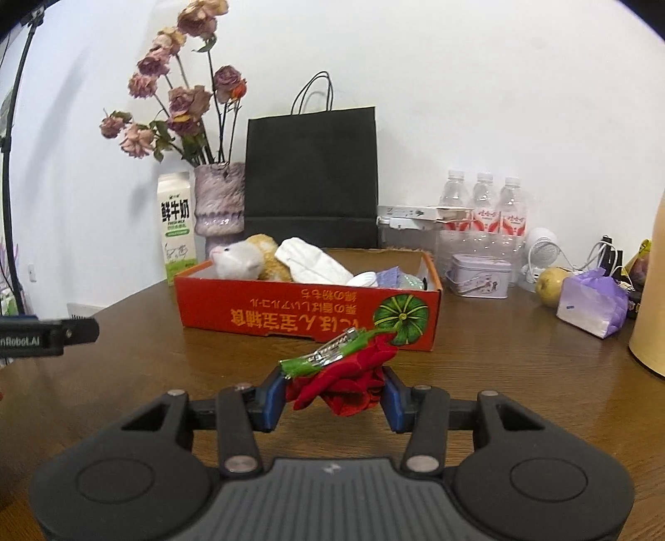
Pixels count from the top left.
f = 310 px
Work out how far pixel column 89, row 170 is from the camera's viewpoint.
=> 731 mm
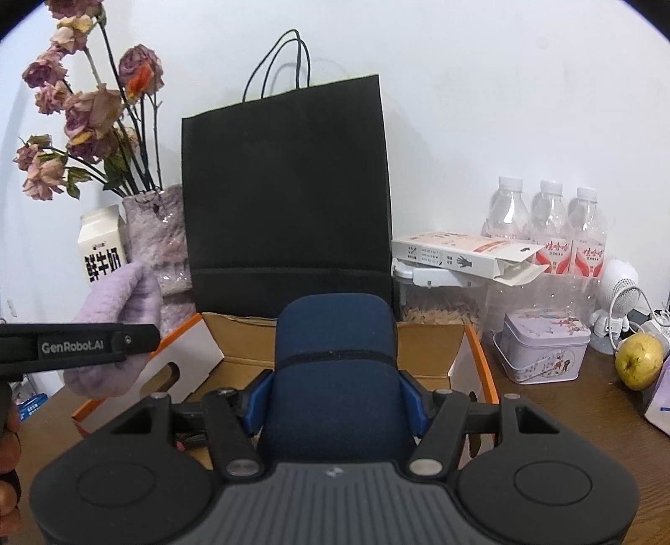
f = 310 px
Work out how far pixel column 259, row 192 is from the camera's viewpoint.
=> 319 mm
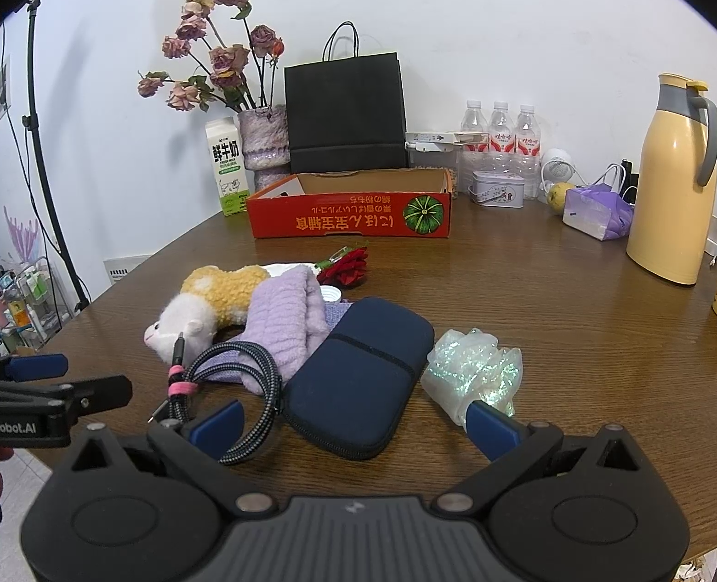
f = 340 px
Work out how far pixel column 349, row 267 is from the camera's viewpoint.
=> 360 mm
